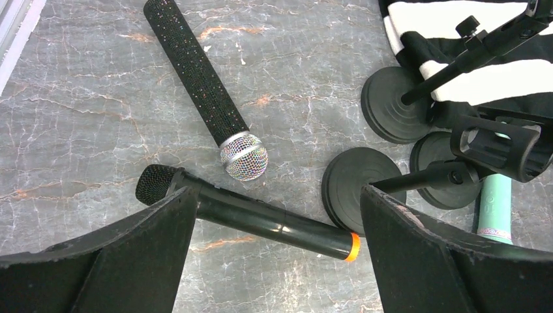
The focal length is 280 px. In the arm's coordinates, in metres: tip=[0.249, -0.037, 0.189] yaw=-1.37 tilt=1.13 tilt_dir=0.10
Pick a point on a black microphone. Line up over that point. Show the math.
Black microphone: at (229, 208)
Where the gripper would land: (247, 209)
Offset right in the picture ≈ -0.018 m
Offset up in the picture ≈ 0.001 m
Picture right, in the arm's axes = (cos(yaw), sin(yaw)) = (cos(-1.37), sin(-1.37)) = (0.199, -0.980)
Picture up, in the arm's axes = (-sin(yaw), cos(yaw)) = (0.980, 0.199)
Move = offset right × picture right + offset up × picture up = -0.018 × (0.199, -0.980) + 0.001 × (0.980, 0.199) = (-0.003, 0.018) m
New position = tip + move = (0.249, -0.037) + (-0.003, 0.018) = (0.246, -0.019) m
Length of the move = √((-0.003)² + 0.018²) = 0.018 m
Lined up already (within 0.02 m)? 0.018 < 0.02, so yes
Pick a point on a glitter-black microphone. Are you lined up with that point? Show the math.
Glitter-black microphone: at (244, 158)
Where the gripper would land: (247, 209)
Offset right in the picture ≈ -0.005 m
Offset up in the picture ≈ 0.050 m
Picture right, in the arm's axes = (cos(yaw), sin(yaw)) = (cos(-1.37), sin(-1.37)) = (0.199, -0.980)
Picture up, in the arm's axes = (-sin(yaw), cos(yaw)) = (0.980, 0.199)
Move = offset right × picture right + offset up × picture up = -0.005 × (0.199, -0.980) + 0.050 × (0.980, 0.199) = (0.048, 0.015) m
New position = tip + move = (0.249, -0.037) + (0.048, 0.015) = (0.297, -0.022) m
Length of the move = √(0.048² + 0.015²) = 0.050 m
Lined up (within 0.02 m)? 0.050 ≥ 0.02, so no
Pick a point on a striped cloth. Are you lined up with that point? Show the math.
Striped cloth: at (509, 85)
Where the gripper would land: (247, 209)
Offset right in the picture ≈ 0.382 m
Offset up in the picture ≈ 0.184 m
Picture right, in the arm's axes = (cos(yaw), sin(yaw)) = (cos(-1.37), sin(-1.37)) = (0.199, -0.980)
Picture up, in the arm's axes = (-sin(yaw), cos(yaw)) = (0.980, 0.199)
Move = offset right × picture right + offset up × picture up = 0.382 × (0.199, -0.980) + 0.184 × (0.980, 0.199) = (0.256, -0.338) m
New position = tip + move = (0.249, -0.037) + (0.256, -0.338) = (0.505, -0.375) m
Length of the move = √(0.256² + (-0.338)²) = 0.424 m
Lined up (within 0.02 m)? 0.424 ≥ 0.02, so no
